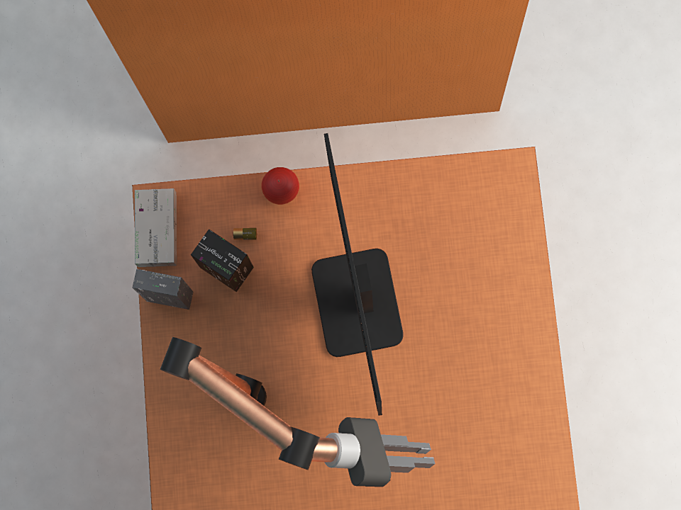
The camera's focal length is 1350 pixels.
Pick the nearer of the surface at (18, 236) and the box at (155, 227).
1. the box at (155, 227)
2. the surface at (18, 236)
1
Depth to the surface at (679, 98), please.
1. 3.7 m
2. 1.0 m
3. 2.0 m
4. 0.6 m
1
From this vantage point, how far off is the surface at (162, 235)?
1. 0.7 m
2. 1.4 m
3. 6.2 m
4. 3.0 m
4
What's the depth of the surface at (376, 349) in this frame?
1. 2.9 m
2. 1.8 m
1
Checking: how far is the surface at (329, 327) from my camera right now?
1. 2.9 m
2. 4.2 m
1
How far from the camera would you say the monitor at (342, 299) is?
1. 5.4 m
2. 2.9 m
2
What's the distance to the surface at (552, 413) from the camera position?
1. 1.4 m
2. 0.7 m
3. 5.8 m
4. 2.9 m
4
